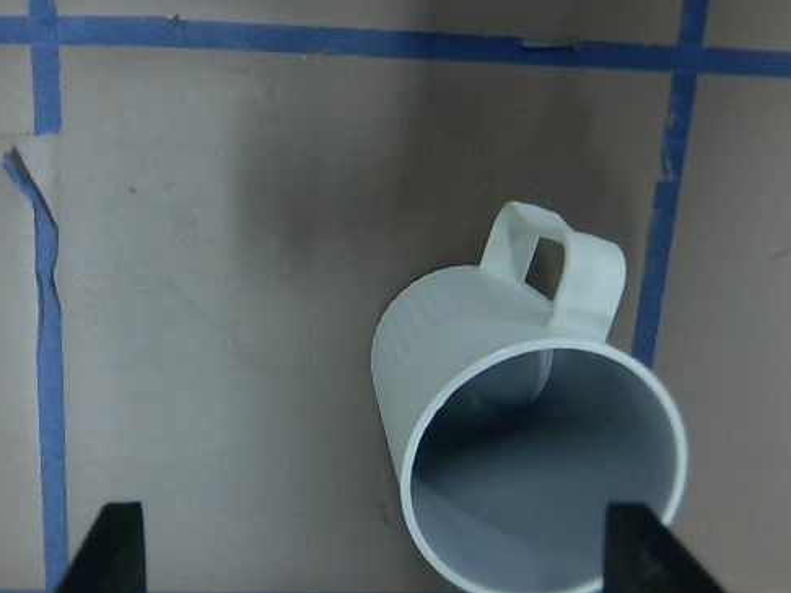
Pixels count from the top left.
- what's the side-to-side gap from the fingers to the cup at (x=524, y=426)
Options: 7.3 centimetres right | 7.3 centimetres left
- 7.3 centimetres right
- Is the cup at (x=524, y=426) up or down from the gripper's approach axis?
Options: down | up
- down
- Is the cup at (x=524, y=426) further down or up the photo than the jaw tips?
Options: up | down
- up
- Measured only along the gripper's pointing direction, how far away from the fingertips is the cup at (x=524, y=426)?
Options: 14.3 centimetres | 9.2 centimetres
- 14.3 centimetres
